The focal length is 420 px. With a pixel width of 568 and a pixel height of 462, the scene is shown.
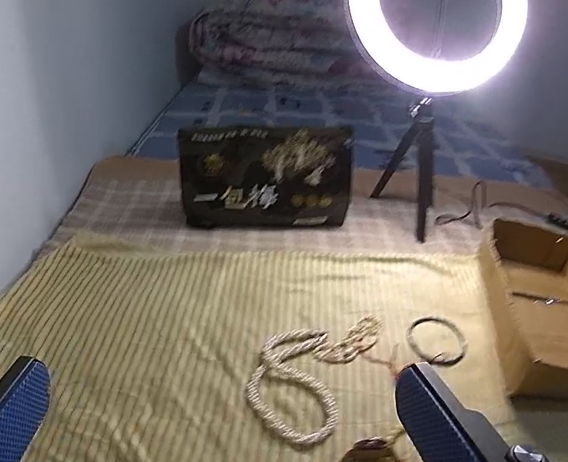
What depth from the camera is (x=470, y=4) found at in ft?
1.519

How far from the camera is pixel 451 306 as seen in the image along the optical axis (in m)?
0.490

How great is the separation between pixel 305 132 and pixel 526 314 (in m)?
0.382

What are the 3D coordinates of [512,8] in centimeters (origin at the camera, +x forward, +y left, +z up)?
(45.9, -33.3, 30.6)

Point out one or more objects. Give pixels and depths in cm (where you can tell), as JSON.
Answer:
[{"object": "black bag", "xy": [264, 185], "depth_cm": 57.5}, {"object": "striped bedspread", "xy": [149, 358], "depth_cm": 39.0}, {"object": "white bead necklace", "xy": [288, 393]}, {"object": "lit ring lamp", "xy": [436, 6]}, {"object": "thin dark ring", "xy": [436, 340]}, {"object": "cardboard box", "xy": [555, 318], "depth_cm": 47.1}]

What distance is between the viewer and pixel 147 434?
323mm

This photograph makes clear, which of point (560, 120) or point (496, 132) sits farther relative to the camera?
point (560, 120)

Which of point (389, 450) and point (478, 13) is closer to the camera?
point (389, 450)

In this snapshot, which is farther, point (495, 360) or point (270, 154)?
point (270, 154)

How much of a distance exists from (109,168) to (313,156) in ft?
1.258

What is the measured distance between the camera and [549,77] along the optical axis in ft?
5.636

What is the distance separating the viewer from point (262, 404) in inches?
14.17

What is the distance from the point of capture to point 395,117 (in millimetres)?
1152

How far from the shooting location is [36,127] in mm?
492

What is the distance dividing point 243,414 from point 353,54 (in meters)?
1.182

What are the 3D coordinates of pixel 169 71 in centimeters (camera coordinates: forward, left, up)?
(112.8, 32.3, 47.1)

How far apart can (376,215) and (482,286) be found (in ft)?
0.685

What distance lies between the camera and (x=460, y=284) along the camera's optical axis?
525mm
